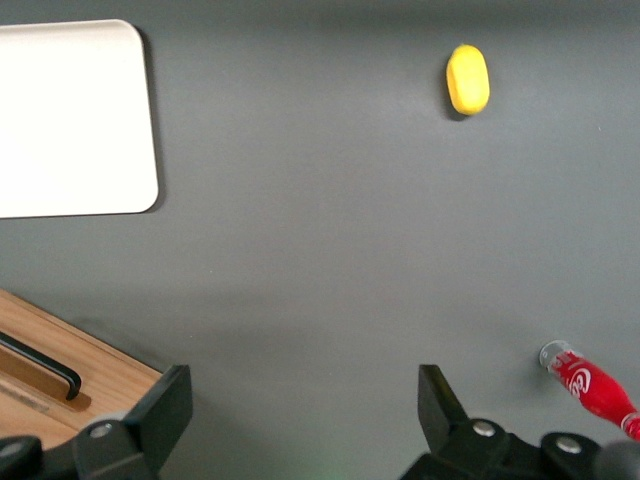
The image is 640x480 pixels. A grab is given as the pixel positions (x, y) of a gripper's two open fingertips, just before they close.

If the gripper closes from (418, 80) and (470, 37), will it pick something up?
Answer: No

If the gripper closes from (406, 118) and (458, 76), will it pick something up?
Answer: No

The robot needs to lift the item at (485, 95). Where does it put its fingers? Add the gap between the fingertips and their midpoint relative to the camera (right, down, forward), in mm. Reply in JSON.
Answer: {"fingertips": [[438, 89], [489, 75]], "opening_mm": 68, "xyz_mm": [185, -210, 509]}

